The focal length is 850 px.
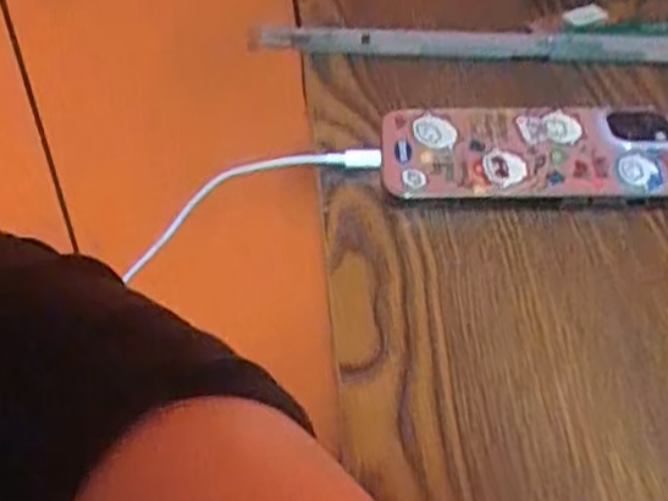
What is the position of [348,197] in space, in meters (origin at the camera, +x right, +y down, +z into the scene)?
(0.007, -0.024, 0.384)

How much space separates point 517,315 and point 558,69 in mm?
172

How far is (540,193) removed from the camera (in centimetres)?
37.1

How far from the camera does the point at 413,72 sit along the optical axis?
1.439 ft

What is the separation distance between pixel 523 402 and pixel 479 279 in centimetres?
5.9

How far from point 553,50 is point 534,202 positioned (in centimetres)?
11.6

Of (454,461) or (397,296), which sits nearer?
(454,461)

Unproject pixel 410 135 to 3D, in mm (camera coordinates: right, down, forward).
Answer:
(36, -53, 392)

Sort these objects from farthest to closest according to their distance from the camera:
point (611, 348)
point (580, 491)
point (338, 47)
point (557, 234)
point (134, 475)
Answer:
point (338, 47) > point (557, 234) > point (611, 348) > point (580, 491) > point (134, 475)

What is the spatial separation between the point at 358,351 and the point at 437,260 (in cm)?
5.7

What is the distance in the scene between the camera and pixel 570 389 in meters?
0.309

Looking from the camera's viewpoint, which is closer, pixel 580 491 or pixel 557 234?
pixel 580 491

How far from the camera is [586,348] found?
1.051 ft

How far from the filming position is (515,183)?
1.224 feet

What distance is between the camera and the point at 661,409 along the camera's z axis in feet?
0.980

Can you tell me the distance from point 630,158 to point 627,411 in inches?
5.14

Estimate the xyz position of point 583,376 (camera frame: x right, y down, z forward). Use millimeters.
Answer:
(91, 46, 312)

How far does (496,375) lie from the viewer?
31.3 centimetres

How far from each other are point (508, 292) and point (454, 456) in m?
0.080

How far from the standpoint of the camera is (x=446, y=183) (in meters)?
0.375

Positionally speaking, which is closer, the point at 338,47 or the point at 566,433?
the point at 566,433

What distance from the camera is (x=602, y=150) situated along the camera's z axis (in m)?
0.386

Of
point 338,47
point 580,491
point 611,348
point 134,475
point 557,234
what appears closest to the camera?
point 134,475
